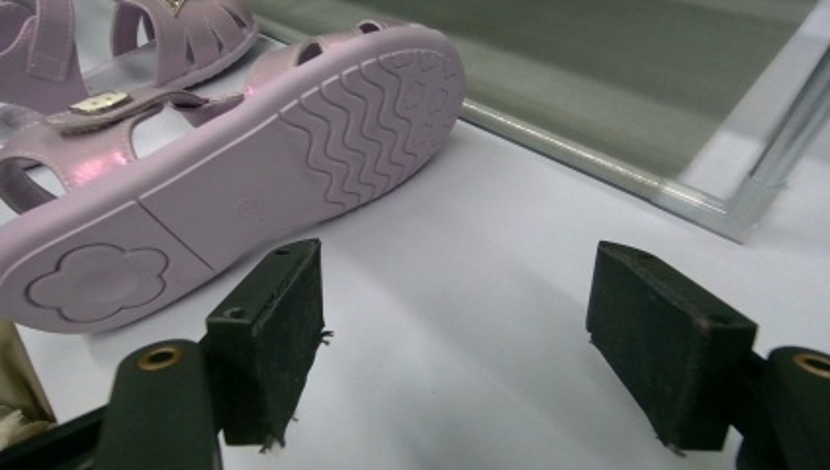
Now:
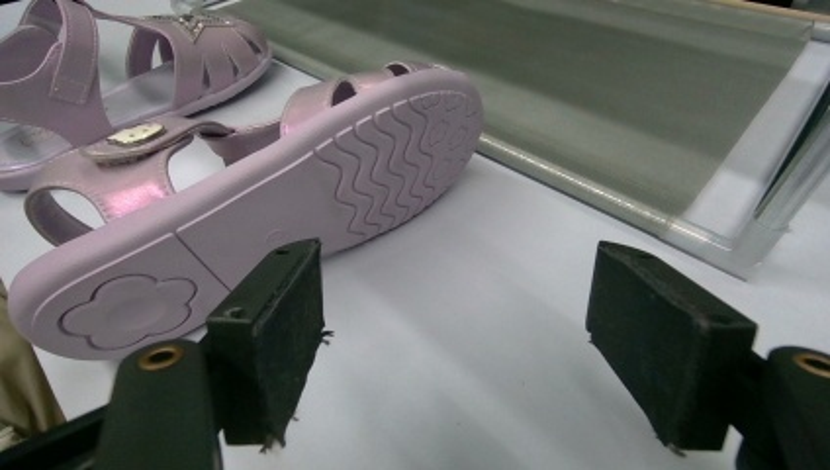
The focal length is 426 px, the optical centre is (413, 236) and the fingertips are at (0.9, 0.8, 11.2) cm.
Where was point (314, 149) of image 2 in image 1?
[278, 112]
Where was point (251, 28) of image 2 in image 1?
[235, 1]
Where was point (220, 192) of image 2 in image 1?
[182, 158]
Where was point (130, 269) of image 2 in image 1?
[94, 238]
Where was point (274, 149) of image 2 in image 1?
[237, 112]
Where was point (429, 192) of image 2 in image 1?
[411, 160]
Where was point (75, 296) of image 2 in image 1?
[39, 266]
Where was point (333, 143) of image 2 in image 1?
[299, 105]
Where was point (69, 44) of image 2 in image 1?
[43, 18]
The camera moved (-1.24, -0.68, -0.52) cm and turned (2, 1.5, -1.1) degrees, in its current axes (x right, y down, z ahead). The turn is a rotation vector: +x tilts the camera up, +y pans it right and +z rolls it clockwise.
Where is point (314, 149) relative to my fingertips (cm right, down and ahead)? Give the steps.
In image 1: (278, 112)
Lens distortion: small
Corrected for the turn = (278, 112) rotated by (-2, -1.5, 1.1) degrees = (269, 124)
Disparity in x = 269 - 314 = -45 px
Pixels from centre = 269 - 413 = -144 px
Depth = (focal length * move right - pixels from centre * move ahead) / disparity = (426 * (-1.24) - (-144) * (-0.52)) / (-45) = (-528.24 - 74.88) / (-45) = -603.12 / (-45) = 13.4 cm
Right of the camera = (x - centre x) * depth / focal length = (314 - 413) * 13.4 / 426 = -3.1 cm
Down from the camera = (y - centre y) * depth / focal length = (149 - 236) * 13.4 / 426 = -2.7 cm
From the fingertips = (right, down, depth) - fingertips = (-3.1, -2.7, 13.4) - (0.9, 0.8, 11.2) = (-4.0, -3.5, 2.2) cm
If I closed now, would that point be between the fingertips? no
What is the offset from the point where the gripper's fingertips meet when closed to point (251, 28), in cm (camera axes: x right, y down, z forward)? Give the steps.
In image 1: (235, 1)
Lens distortion: small
Corrected for the turn = (235, 1) rotated by (-2, -1.5, 1.1) degrees = (230, 14)
Disparity in x = 230 - 251 = -21 px
Pixels from centre = 230 - 413 = -183 px
Depth = (focal length * move right - pixels from centre * move ahead) / disparity = (426 * (-1.24) - (-183) * (-0.52)) / (-21) = (-528.24 - 95.16) / (-21) = -623.4 / (-21) = 29.7 cm
Right of the camera = (x - centre x) * depth / focal length = (251 - 413) * 29.7 / 426 = -11.3 cm
Down from the camera = (y - centre y) * depth / focal length = (28 - 236) * 29.7 / 426 = -14.5 cm
From the fingertips = (right, down, depth) - fingertips = (-11.3, -14.5, 29.7) - (0.9, 0.8, 11.2) = (-12.2, -15.3, 18.5) cm
If I closed now, would that point be between the fingertips? no
